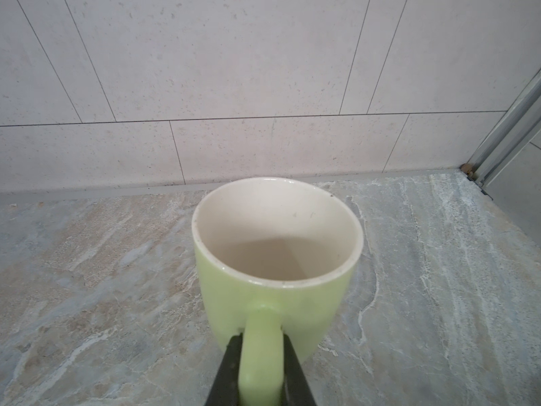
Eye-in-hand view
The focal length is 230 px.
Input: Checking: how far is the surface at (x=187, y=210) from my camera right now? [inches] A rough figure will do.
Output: 11in
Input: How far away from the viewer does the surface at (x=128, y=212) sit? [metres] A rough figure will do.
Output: 0.27m
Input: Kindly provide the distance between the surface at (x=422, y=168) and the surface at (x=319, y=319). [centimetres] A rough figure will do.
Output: 39cm
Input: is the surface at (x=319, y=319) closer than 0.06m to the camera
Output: no
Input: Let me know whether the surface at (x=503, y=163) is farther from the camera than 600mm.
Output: no
